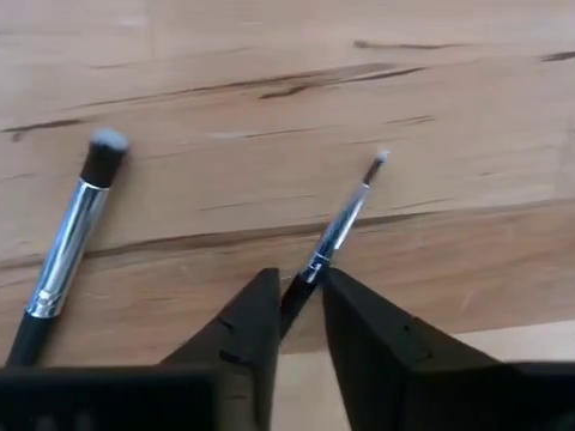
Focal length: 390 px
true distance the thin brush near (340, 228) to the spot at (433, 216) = 2.6cm
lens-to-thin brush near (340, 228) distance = 10.5cm
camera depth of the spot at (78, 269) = 10.0cm
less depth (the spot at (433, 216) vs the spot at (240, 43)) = The spot at (240, 43)
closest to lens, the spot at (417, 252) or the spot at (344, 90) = The spot at (344, 90)
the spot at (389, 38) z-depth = 8.8cm
